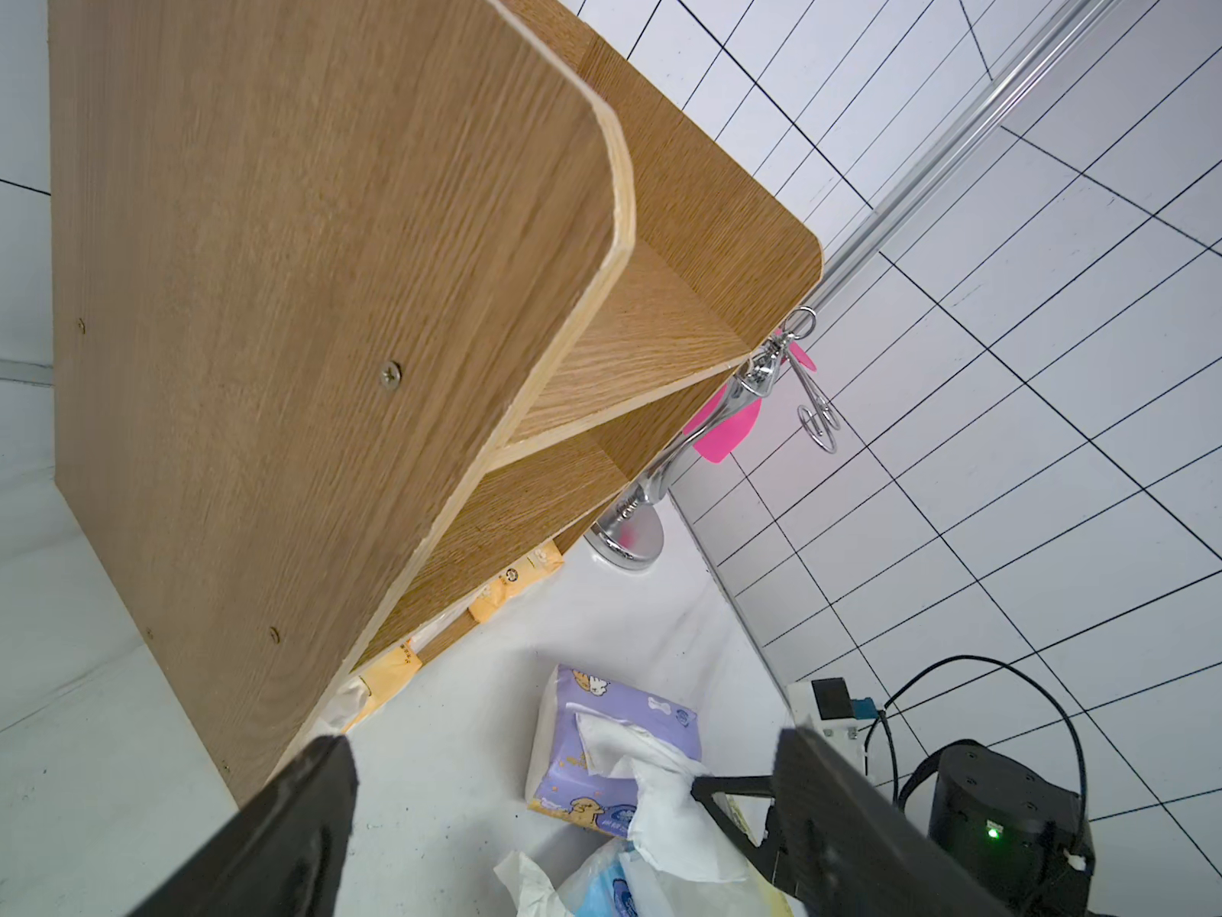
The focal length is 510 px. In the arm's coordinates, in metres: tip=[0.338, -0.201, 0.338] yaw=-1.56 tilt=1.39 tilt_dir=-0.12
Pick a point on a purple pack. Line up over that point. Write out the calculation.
Purple pack: pixel (589, 800)
Spot straight below the gripper: below the image
Offset right in the image: about 0.216 m
Offset up in the image: about 0.107 m
Image right, in the arm's axes = (cos(yaw), sin(yaw)) = (cos(-1.56), sin(-1.56)) = (0.011, -1.000)
Image up, in the arm's axes = (-sin(yaw), cos(yaw)) = (1.000, 0.011)
Move = offset right * image right + offset up * image up = 0.216 * (0.011, -1.000) + 0.107 * (1.000, 0.011) = (0.109, -0.215) m
Target = tip + move = (0.338, -0.201) + (0.109, -0.215) = (0.447, -0.416) m
Length of the move = sqrt(0.109^2 + (-0.215)^2) = 0.241 m
Lined up before the move (within 0.02 m)? 0.241 >= 0.02, so no
